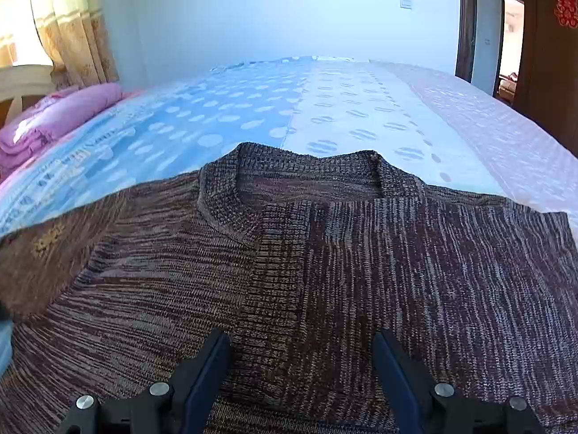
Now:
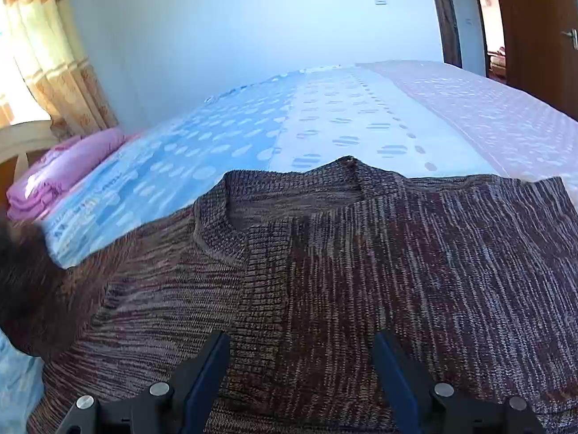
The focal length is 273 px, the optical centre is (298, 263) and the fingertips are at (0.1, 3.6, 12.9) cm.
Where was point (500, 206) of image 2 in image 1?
[511, 229]
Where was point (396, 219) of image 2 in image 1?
[415, 223]
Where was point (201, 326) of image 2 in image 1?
[203, 305]
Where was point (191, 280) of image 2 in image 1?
[193, 252]
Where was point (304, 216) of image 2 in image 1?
[323, 203]
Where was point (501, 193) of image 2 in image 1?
[513, 217]
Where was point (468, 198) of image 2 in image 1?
[483, 215]
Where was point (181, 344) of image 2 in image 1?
[179, 323]
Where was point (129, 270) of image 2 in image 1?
[119, 231]
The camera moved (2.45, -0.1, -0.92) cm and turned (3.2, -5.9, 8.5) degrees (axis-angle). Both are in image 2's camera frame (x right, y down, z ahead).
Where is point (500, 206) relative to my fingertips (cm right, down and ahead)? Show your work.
Match in image 1: (511, 229)
Lens distortion: too large to triangulate
Depth by eye: about 14.2 cm
Right of the camera: about 13.4 cm
Down from the camera: about -3.8 cm
Offset = (right, down, depth) - fingertips = (13.4, -3.8, 14.2) - (0.1, 3.6, 12.9) = (13.3, -7.4, 1.3) cm
Between the fingers? no
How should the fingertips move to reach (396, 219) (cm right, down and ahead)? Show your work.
Match in image 1: (415, 223)
Lens distortion: too large to triangulate
Depth by eye: about 16.1 cm
Right of the camera: about 6.1 cm
Down from the camera: about -2.7 cm
Offset = (right, down, depth) - fingertips = (6.1, -2.7, 16.1) - (0.1, 3.6, 12.9) = (6.0, -6.3, 3.2) cm
Between the fingers? no
